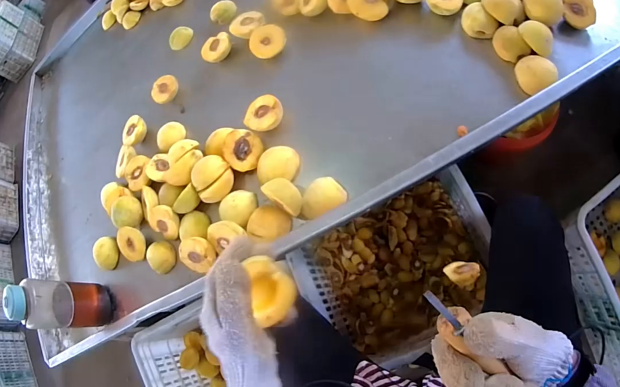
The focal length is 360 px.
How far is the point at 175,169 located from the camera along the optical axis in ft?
1.880

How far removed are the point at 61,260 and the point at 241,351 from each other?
76.7 cm

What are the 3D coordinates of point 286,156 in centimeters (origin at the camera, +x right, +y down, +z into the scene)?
(-3.6, -5.6, 53.9)

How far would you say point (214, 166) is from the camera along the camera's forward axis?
21.61 inches

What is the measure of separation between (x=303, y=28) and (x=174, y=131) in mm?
318

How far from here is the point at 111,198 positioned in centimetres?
63.7

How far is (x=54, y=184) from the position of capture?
83.2 cm

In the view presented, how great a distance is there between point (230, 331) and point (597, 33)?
709mm

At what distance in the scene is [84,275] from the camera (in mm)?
703

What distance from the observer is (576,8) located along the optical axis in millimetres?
404

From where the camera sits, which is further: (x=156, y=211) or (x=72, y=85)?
(x=72, y=85)

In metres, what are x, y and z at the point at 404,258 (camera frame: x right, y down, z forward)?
(0.209, 0.144, 0.753)

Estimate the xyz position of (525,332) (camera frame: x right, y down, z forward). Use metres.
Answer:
(0.148, 0.095, 0.197)

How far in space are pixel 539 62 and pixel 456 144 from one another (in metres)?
0.200

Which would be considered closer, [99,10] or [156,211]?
[156,211]

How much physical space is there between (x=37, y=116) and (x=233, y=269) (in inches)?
46.39

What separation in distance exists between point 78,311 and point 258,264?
1.929 feet

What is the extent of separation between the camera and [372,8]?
0.542 m

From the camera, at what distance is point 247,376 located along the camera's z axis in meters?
0.294

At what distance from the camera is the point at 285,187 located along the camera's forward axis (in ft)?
1.655
